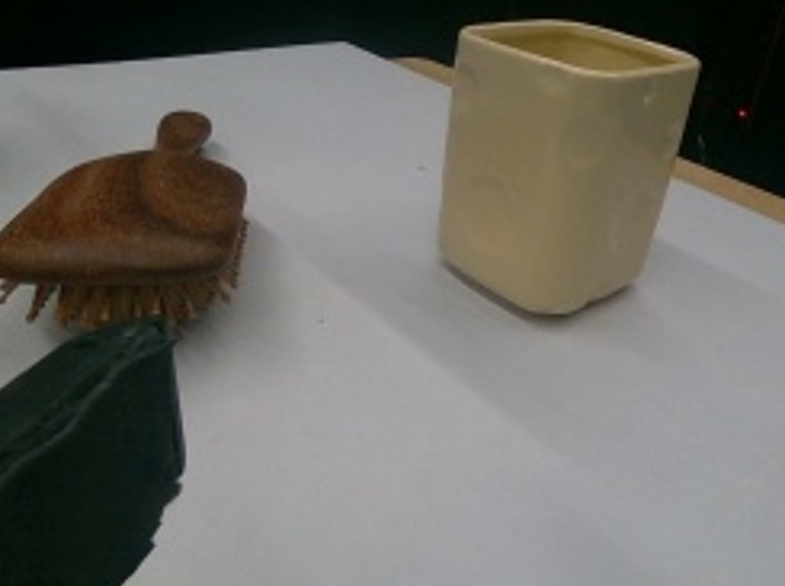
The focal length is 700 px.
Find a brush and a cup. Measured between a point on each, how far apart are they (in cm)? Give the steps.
Brush: at (123, 241), depth ≈ 23.1 cm
Cup: at (571, 94), depth ≈ 25.0 cm
Difference across the image ≈ 16.2 cm
Depth difference = 25.0 - 23.1 = 1.9 cm
Total distance = √(difference across the image² + depth difference²) = √(16.2² + 1.9²) = 16.3 cm
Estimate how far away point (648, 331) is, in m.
0.31
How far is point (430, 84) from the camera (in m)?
0.61
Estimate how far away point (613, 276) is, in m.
0.31
